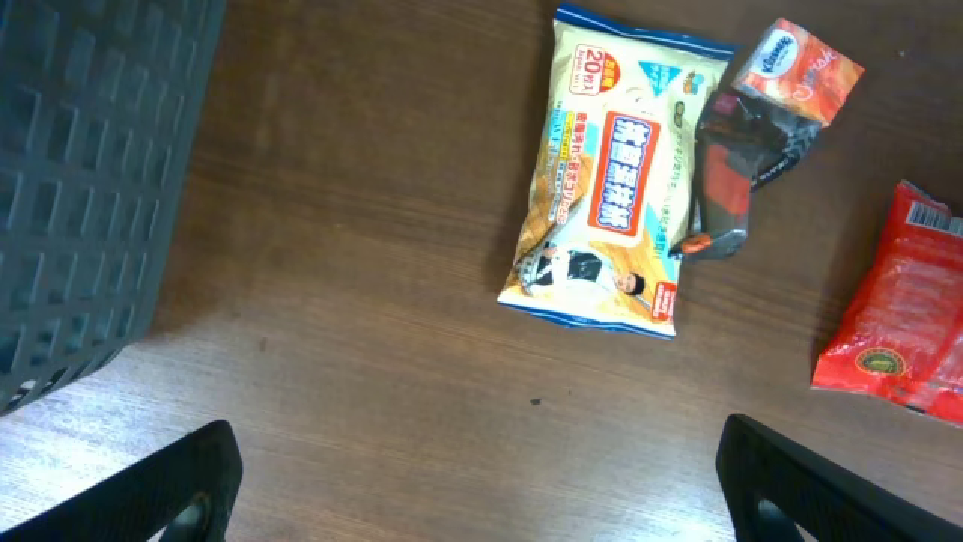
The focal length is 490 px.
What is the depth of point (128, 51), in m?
0.266
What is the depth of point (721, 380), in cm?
38.8
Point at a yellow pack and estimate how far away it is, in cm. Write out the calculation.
Position in the image: (593, 277)
Opposite edges: (582, 325), (645, 31)
Apparent size = sqrt((645 - 582)^2 + (325 - 31)^2) = 301 px
Physical size ≈ 22.2 cm
Depth = focal length * physical size / apparent size = 490 * 22.2 / 301 = 36.1 cm
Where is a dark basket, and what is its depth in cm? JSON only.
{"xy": [106, 59], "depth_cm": 25.0}
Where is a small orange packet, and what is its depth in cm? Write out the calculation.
Position in the image: (798, 74)
Opposite edges: (757, 50), (841, 105)
Apparent size = sqrt((841 - 757)^2 + (105 - 50)^2) = 100 px
Physical size ≈ 7.4 cm
Depth = focal length * physical size / apparent size = 490 * 7.4 / 100 = 36.3 cm
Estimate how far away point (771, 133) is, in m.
0.357
